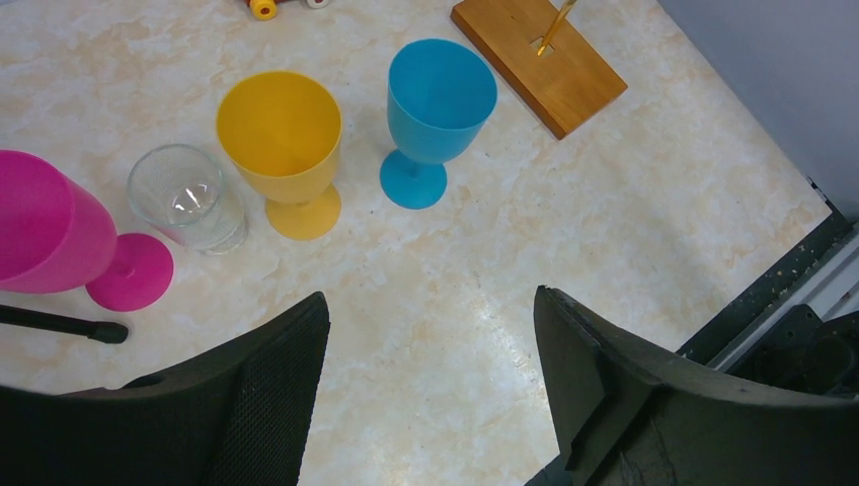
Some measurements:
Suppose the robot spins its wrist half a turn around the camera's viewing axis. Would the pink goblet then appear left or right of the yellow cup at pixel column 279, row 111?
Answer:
right
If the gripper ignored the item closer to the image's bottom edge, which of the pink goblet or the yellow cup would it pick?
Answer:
the yellow cup
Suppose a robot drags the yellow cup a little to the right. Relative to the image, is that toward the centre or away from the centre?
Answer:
toward the centre
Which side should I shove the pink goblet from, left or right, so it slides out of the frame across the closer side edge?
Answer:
right
